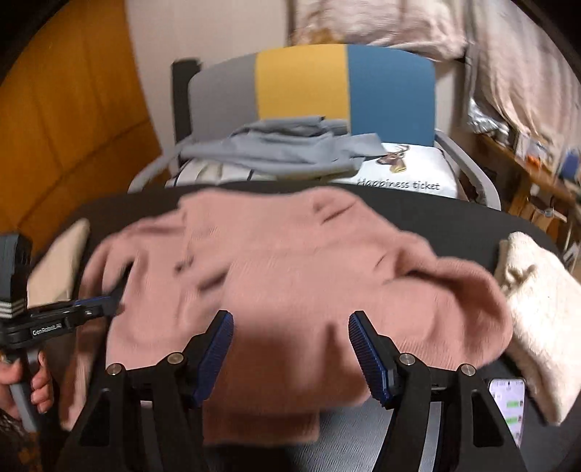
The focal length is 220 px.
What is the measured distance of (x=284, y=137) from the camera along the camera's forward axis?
0.754 metres

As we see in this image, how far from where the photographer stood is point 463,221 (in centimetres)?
32.4

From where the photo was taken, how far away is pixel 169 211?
1.457 feet

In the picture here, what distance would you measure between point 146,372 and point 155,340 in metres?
0.159

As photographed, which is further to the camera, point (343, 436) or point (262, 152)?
point (262, 152)

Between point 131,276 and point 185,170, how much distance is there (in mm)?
688

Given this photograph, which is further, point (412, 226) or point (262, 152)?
point (262, 152)

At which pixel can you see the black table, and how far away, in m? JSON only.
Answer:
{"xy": [454, 218], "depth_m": 0.332}

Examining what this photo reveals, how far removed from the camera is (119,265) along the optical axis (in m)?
0.280

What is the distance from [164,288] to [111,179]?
4.108 ft

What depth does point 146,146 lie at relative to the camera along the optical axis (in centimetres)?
119.3

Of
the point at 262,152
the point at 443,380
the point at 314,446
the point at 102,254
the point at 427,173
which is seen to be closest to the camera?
the point at 443,380

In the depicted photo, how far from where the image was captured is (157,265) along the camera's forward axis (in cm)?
27.3

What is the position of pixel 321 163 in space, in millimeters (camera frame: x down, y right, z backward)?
(-281, 96, -648)

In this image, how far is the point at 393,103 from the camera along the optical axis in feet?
2.198

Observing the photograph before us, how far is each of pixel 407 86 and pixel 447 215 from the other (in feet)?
2.232

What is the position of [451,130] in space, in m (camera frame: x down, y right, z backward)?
(-0.681, 0.885, -0.844)

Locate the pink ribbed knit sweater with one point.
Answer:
(291, 261)

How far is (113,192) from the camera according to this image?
0.993 m
